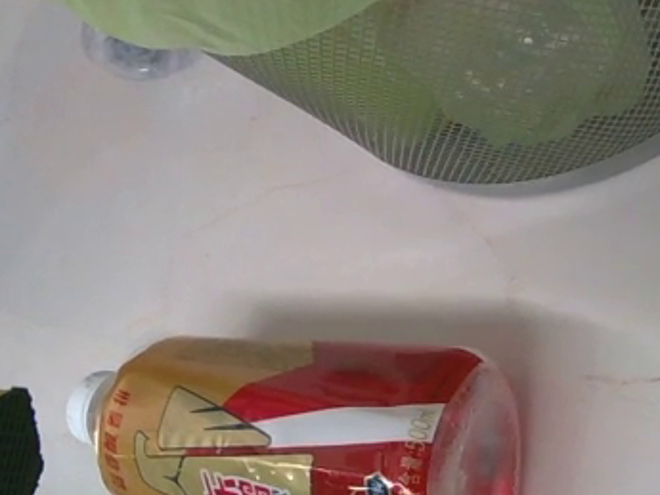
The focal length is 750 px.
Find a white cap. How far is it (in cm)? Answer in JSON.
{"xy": [83, 400], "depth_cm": 29.8}
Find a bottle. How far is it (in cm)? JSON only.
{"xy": [354, 467], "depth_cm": 20.4}
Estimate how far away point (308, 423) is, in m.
0.218
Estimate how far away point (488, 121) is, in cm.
23.4
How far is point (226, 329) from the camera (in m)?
0.336
